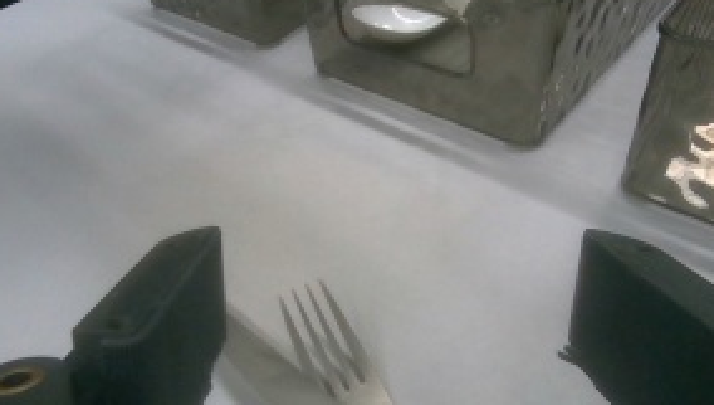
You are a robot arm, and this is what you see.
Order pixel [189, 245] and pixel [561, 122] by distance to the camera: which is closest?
pixel [189, 245]
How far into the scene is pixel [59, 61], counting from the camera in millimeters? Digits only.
402
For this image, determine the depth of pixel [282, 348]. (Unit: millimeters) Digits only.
207
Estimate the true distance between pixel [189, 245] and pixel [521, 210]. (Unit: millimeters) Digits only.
185
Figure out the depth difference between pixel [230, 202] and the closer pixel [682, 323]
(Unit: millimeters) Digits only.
198
